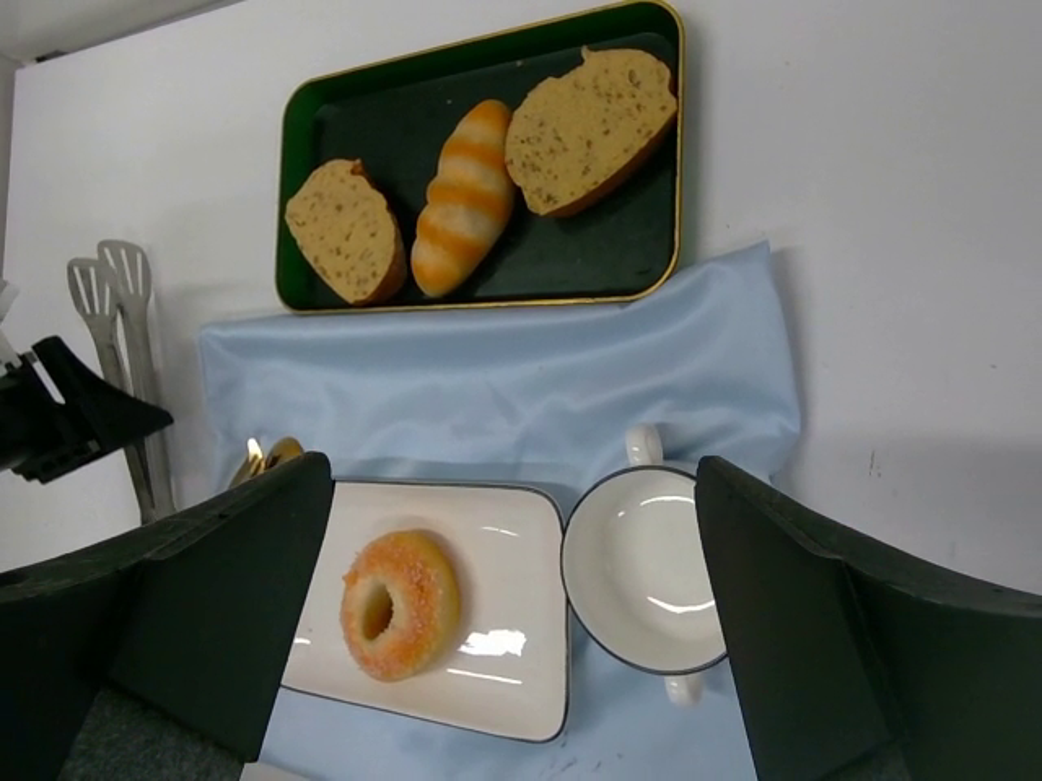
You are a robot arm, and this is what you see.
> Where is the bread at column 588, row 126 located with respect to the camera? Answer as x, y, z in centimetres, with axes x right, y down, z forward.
[3.2, -15.5, 37.9]
